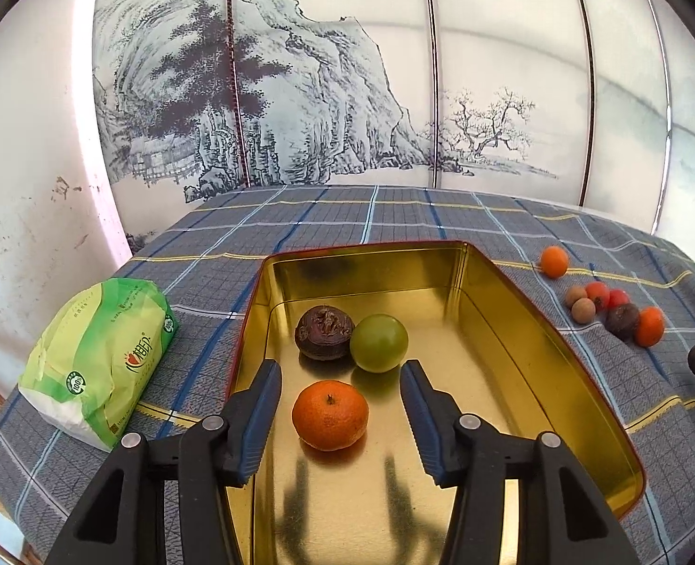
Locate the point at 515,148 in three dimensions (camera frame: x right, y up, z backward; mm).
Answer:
(451, 363, -623)

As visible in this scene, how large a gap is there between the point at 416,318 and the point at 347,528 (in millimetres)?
166

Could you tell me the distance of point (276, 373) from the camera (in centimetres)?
10.5

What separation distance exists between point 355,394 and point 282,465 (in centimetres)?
5.7

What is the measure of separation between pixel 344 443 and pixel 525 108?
839 mm

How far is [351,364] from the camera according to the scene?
192 millimetres

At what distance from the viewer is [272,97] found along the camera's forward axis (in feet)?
1.915

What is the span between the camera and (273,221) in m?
0.433

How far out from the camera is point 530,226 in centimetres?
40.8

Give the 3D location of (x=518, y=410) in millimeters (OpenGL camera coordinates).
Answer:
(110, -80, -149)

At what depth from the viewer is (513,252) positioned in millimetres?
327

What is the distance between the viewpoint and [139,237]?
77.2 centimetres

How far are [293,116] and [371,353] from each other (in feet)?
2.133

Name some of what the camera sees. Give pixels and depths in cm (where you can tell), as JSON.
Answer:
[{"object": "dark wrinkled fruit", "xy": [324, 332], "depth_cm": 18.4}, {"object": "plaid tablecloth", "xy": [389, 217], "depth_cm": 43.1}, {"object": "green tissue pack", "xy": [92, 358]}, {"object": "gold-lined toffee tin", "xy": [506, 302], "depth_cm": 18.5}, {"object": "mandarin", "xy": [330, 415], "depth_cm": 12.5}]

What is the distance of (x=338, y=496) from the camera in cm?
11.5

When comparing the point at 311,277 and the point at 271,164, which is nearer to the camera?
the point at 311,277

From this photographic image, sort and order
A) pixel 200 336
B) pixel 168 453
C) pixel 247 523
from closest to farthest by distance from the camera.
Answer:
pixel 168 453 < pixel 247 523 < pixel 200 336

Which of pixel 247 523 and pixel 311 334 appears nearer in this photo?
pixel 247 523
